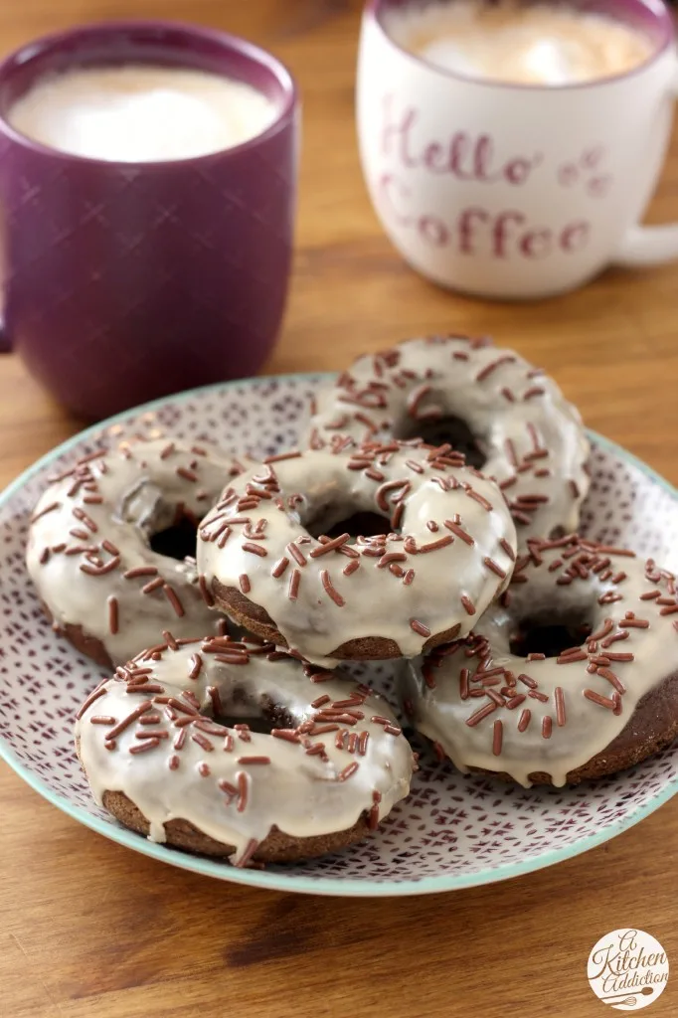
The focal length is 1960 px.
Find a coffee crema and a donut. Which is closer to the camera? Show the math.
Coffee crema: pixel (141, 113), depth ≈ 57.4 cm
Donut: pixel (241, 751), depth ≈ 44.9 cm
Depths: 44.9 < 57.4
Closer to the camera: donut
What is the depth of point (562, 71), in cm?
62.7
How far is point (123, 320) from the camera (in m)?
0.567
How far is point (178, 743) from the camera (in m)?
0.449
